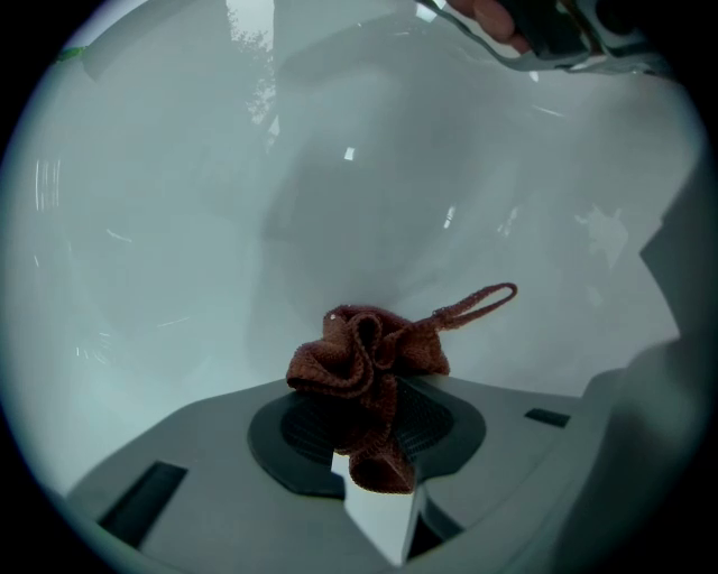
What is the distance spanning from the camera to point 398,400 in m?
0.086

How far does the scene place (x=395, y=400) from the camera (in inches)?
3.39
